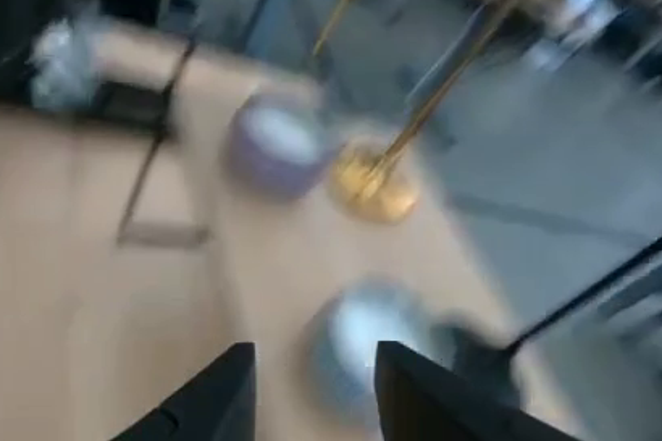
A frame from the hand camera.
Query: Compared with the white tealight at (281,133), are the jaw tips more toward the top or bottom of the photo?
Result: Bottom.
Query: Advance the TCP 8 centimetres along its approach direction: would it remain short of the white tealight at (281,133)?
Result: Yes.
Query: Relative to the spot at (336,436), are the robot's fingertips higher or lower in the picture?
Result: Higher.
